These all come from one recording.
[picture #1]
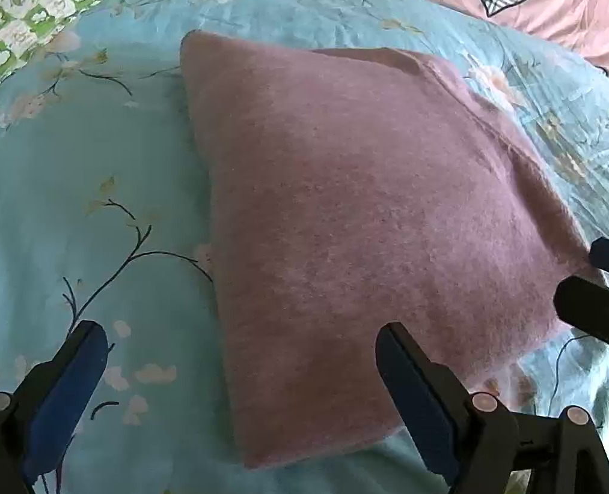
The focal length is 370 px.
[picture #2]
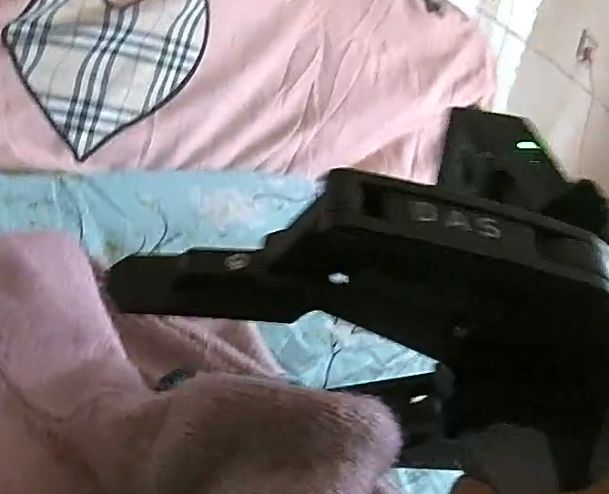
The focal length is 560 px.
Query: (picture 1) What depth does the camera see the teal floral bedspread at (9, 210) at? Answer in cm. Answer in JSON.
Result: {"estimate_cm": 18.0}
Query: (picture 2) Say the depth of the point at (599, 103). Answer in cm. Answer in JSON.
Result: {"estimate_cm": 149.5}
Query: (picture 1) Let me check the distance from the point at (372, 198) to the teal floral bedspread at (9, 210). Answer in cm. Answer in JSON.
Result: {"estimate_cm": 21.6}
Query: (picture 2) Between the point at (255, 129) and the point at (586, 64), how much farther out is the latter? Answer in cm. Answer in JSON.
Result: {"estimate_cm": 77.4}
